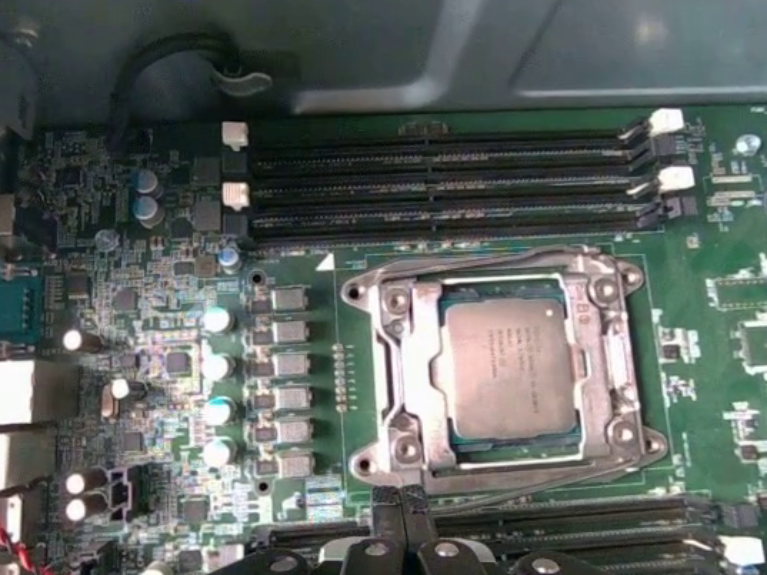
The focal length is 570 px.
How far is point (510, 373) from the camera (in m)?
0.18
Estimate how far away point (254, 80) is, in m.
0.17
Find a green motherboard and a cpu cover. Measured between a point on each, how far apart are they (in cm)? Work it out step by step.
Green motherboard: pixel (159, 364), depth: about 18.2 cm
Cpu cover: pixel (614, 364), depth: about 18.2 cm
Gap in the image plane: about 14.7 cm
Depth gap = 18.2 - 18.2 = 0.0 cm
Straight-line distance = sqrt(gap in the image plane^2 + depth gap^2) = sqrt(14.7^2 + 0.0^2) = 14.7 cm
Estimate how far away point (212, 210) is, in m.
0.19
